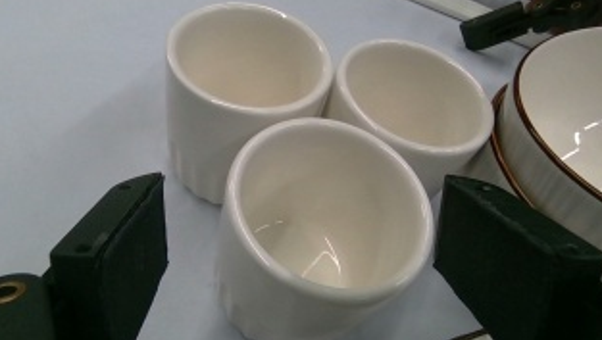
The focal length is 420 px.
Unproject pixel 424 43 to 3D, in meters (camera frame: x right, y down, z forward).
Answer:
(0.090, -0.093, 0.317)

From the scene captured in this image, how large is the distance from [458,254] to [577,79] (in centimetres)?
13.9

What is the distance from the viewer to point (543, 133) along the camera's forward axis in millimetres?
188

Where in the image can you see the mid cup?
(249, 93)

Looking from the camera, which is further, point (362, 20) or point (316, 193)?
point (362, 20)

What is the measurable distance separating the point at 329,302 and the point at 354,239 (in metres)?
0.062

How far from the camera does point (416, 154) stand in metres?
0.148

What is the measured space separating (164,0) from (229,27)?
130 millimetres

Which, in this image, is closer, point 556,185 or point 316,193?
point 556,185

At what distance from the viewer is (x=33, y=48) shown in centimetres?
22.4

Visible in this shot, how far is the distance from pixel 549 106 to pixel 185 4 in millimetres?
223

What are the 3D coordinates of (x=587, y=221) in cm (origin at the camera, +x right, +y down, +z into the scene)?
(8.8, 1.6, 13.6)

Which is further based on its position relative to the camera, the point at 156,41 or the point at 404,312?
the point at 156,41

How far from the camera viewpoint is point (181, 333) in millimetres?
156

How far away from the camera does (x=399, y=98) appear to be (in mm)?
198

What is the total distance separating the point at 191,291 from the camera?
0.166 meters

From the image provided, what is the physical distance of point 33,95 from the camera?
8.08 inches

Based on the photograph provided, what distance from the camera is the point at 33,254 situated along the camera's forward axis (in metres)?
0.159
